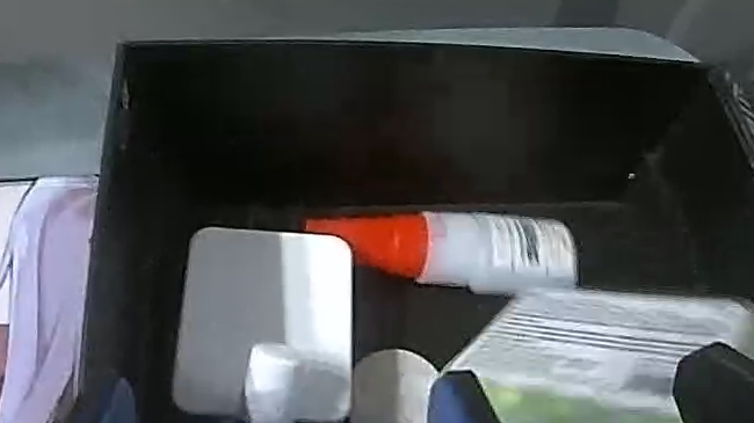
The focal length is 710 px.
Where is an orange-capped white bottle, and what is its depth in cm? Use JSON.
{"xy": [449, 247], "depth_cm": 19.9}
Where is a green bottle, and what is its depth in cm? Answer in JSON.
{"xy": [610, 370], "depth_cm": 15.3}
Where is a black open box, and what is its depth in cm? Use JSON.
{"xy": [400, 116], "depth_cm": 19.1}
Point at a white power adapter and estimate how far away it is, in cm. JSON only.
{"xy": [266, 318], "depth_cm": 17.9}
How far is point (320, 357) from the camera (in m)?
0.173
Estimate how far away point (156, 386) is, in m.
0.167
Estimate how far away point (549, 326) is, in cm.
17.2
